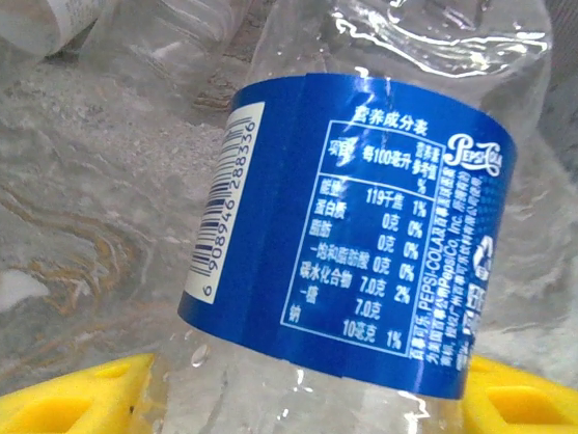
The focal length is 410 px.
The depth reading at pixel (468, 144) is 6 centimetres.
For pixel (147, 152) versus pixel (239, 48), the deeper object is pixel (239, 48).
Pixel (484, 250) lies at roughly 6 centimetres from the camera.
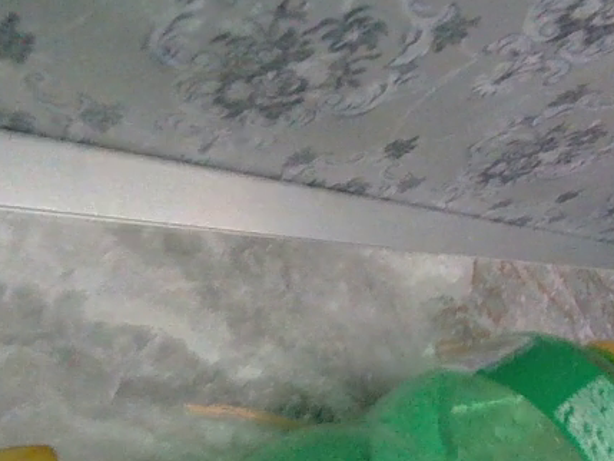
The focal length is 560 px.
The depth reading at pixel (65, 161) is 14 centimetres.
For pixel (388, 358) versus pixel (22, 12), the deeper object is pixel (388, 358).
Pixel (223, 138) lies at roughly 16 centimetres from the camera.
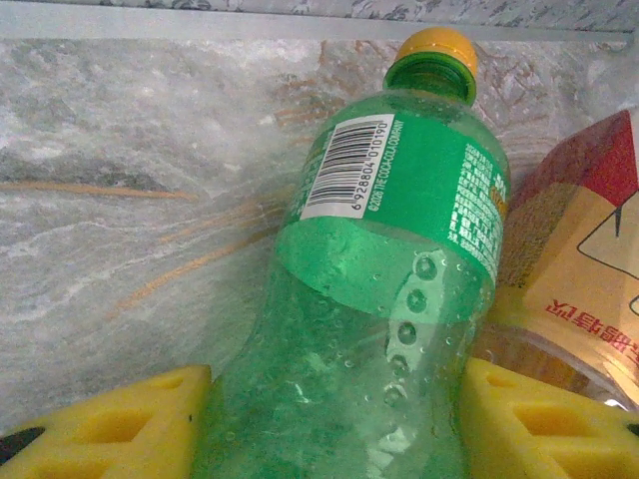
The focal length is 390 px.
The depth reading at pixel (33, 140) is 11 centimetres.
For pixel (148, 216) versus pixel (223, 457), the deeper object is pixel (148, 216).
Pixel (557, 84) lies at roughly 25 centimetres from the camera.
